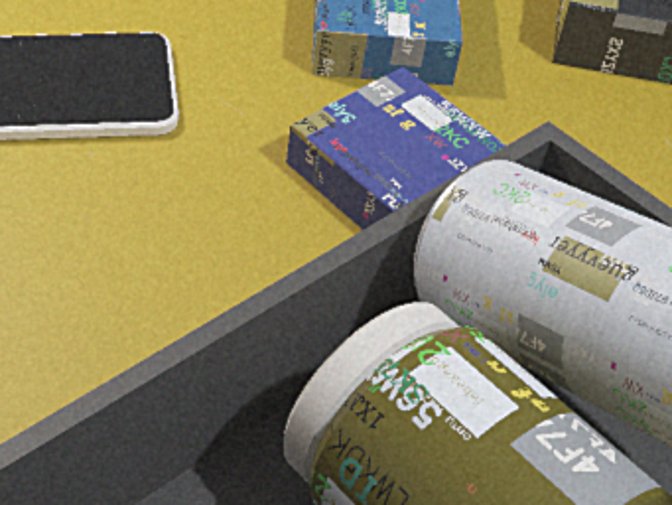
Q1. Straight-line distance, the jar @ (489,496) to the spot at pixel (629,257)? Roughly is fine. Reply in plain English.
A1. Straight-line distance, the jar @ (489,496) to the spot at pixel (629,257): 92 mm.

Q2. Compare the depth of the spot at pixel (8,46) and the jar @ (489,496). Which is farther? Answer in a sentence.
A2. Of the spot at pixel (8,46) and the jar @ (489,496), the one with the larger depth is the spot at pixel (8,46).

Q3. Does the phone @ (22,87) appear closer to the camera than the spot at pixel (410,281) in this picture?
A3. no

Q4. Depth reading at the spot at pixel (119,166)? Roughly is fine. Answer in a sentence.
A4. From the lens, the spot at pixel (119,166) is about 631 mm away.

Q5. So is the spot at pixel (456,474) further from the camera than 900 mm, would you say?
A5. no

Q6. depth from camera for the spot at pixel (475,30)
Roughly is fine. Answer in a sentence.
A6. The z-distance from the camera to the spot at pixel (475,30) is 729 mm.

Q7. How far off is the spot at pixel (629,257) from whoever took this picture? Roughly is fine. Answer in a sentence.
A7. The spot at pixel (629,257) lies at roughly 461 mm from the camera.

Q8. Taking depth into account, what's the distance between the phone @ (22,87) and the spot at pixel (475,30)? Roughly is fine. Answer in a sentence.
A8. The Euclidean distance from the phone @ (22,87) to the spot at pixel (475,30) measures 243 mm.

